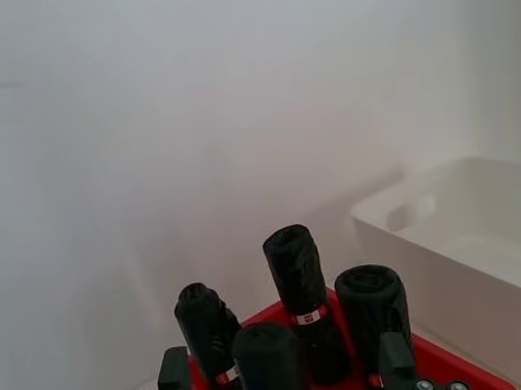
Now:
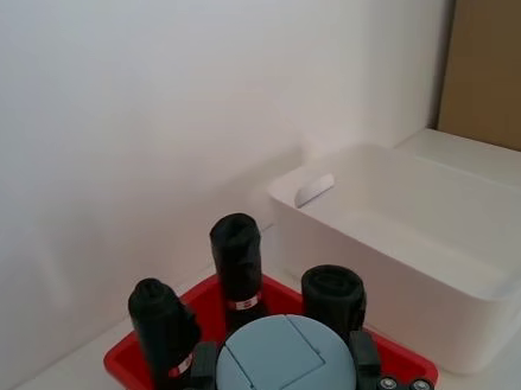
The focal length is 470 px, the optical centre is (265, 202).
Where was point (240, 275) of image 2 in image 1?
[295, 286]
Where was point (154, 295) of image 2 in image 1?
[195, 296]
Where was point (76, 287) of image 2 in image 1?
[167, 306]
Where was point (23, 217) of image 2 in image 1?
[114, 238]
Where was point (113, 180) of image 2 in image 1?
[195, 206]
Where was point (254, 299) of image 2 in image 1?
[316, 313]
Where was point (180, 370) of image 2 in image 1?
[229, 377]
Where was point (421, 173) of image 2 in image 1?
out of view
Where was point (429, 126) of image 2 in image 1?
out of view
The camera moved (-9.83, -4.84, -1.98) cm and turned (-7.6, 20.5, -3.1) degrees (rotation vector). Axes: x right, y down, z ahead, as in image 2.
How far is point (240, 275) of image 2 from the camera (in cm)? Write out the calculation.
Same point in image 1: (295, 286)
Lens distortion: small
Without the rotation = (295, 286) rotated by (7.6, -20.5, 3.1) degrees = (120, 221)
Disparity in x = 120 - 240 = -120 px
Pixels from centre = 120 - 265 = -145 px
Depth = (focal length × move right - pixels from centre × move ahead) / disparity = (470 × (-9.83) - (-145) × (-1.98)) / (-120) = (-4620.1 - 287.1) / (-120) = -4907.2 / (-120) = 40.9 cm
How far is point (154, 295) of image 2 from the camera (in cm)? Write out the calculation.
Same point in image 1: (195, 296)
Lens distortion: small
Without the rotation = (195, 296) rotated by (7.6, -20.5, 3.1) degrees = (4, 231)
Disparity in x = 4 - 154 = -150 px
Pixels from centre = 4 - 265 = -261 px
Depth = (focal length × move right - pixels from centre × move ahead) / disparity = (470 × (-9.83) - (-261) × (-1.98)) / (-150) = (-4620.1 - 516.78) / (-150) = -5136.88 / (-150) = 34.2 cm
